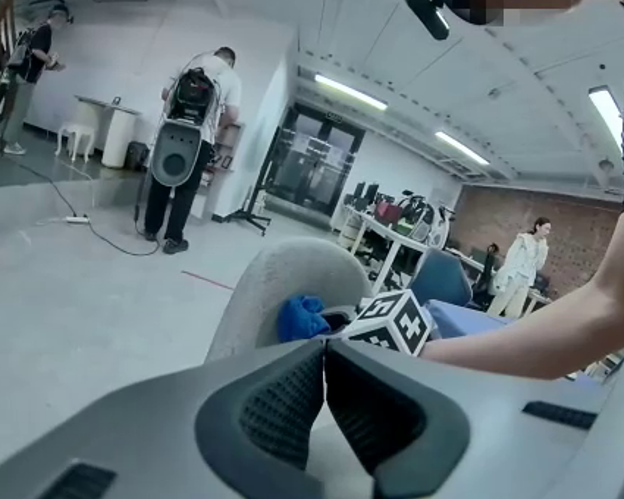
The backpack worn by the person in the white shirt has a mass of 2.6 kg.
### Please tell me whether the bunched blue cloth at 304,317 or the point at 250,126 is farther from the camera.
the point at 250,126

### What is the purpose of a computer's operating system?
An operating system manages a computer's hardware and allows other programs to run on it.

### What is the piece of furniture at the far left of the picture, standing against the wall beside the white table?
A small white stool

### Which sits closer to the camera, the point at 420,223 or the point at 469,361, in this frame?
the point at 469,361

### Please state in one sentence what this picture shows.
The picture shows a wide-angle view of an indoor workspace, with a dark two-jawed gripper in the foreground and several people in the room beyond.

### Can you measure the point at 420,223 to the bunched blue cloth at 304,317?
211 centimetres

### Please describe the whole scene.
The scene is a large, bright room with pale walls, a grey floor and long ceiling lights. A gripper and a bare arm appear in the foreground, near a rounded grey chair and a cube bearing black and white markings. Further back, people stand about the room, and there are cluttered tables, dark glazed doors and a brick wall.

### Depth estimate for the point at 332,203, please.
484 centimetres

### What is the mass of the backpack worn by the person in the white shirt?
2.6 kg

